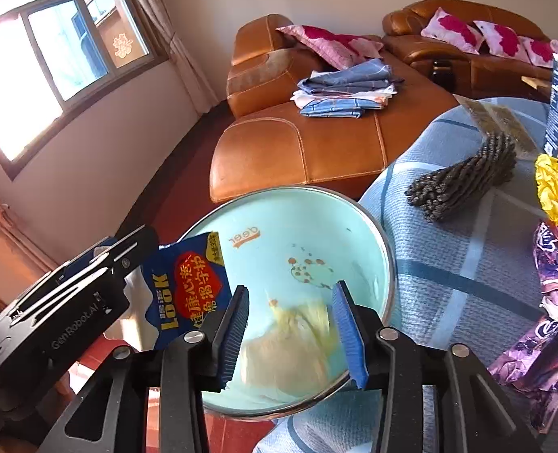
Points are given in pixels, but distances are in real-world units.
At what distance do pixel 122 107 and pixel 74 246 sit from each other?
103.1 cm

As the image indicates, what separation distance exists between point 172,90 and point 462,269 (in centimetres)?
248.3

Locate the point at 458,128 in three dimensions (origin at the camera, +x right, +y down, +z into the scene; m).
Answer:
(0.203, -0.113, 0.213)

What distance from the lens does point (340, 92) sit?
773 mm

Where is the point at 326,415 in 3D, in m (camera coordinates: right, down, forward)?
(0.036, 0.150, 0.153)

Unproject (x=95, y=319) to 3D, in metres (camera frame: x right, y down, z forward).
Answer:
(-0.071, 0.035, 0.071)

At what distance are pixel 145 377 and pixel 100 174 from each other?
1.667 meters

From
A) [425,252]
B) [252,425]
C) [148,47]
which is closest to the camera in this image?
[425,252]

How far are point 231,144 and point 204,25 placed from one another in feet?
6.650

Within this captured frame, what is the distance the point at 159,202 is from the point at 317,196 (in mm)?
1682

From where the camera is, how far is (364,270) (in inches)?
9.49

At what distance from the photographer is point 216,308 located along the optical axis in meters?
0.153

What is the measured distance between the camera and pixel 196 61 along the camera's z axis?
2.093 meters

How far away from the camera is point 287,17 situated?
5.758ft

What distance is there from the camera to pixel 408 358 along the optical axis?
6.0cm

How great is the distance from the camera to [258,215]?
28.1cm

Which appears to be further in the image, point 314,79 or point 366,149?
point 314,79

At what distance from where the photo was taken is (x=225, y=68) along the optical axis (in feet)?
7.134

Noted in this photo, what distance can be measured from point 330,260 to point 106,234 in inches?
60.01

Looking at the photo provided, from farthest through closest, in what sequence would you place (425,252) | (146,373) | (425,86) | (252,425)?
1. (425,86)
2. (252,425)
3. (425,252)
4. (146,373)

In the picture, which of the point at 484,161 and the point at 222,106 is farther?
the point at 222,106

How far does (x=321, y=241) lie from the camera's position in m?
0.289

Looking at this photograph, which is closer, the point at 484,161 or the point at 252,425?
the point at 484,161
